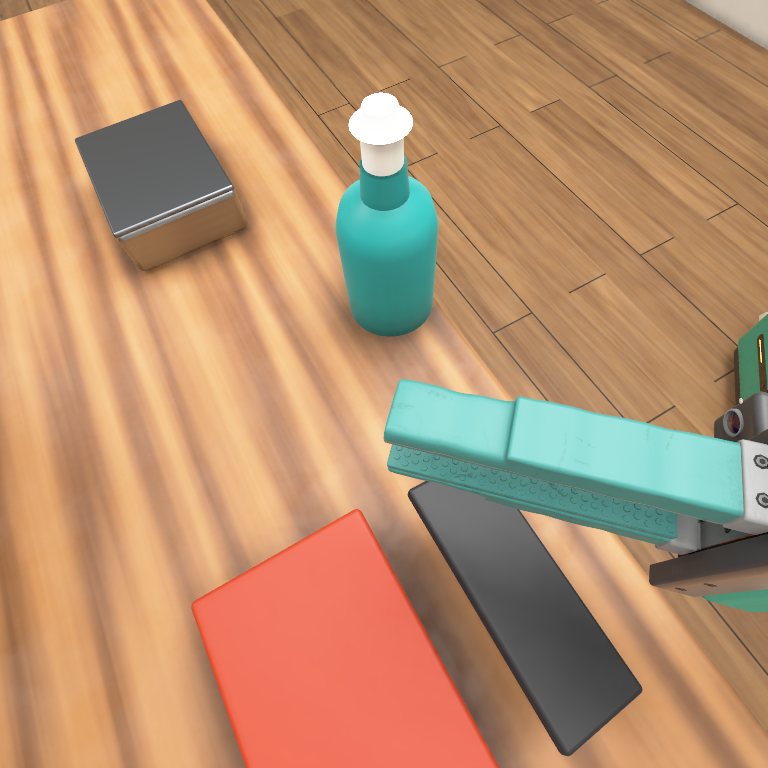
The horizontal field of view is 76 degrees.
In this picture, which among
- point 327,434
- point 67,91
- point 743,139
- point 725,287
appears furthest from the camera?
point 743,139

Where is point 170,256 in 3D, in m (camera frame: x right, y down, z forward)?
(-0.217, -0.129, 0.494)

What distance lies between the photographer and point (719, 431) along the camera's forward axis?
207mm

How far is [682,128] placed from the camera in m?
1.661

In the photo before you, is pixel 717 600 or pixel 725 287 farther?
pixel 725 287

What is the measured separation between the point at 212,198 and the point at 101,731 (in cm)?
43.3

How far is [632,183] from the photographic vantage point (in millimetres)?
1558

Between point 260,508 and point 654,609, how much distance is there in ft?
0.965

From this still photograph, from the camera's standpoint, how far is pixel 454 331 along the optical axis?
0.447 meters

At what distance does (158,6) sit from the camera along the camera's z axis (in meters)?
0.728

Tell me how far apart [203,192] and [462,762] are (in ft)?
1.593

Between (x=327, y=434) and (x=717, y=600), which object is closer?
(x=717, y=600)

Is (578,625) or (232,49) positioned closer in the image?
(578,625)

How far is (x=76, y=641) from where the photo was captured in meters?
0.346

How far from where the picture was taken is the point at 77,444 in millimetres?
415

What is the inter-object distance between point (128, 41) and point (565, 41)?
184.7cm

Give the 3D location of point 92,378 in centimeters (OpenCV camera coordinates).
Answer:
(-26.5, -0.5, 44.3)

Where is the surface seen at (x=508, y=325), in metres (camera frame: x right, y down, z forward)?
(0.343, -0.161, 1.340)

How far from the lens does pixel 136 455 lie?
40.8cm

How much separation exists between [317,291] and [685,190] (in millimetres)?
1555

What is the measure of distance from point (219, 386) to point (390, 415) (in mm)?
294

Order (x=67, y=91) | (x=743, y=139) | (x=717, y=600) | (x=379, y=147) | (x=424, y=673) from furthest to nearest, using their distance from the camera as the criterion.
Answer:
(x=743, y=139) → (x=67, y=91) → (x=379, y=147) → (x=424, y=673) → (x=717, y=600)

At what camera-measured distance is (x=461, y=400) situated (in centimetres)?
18.0
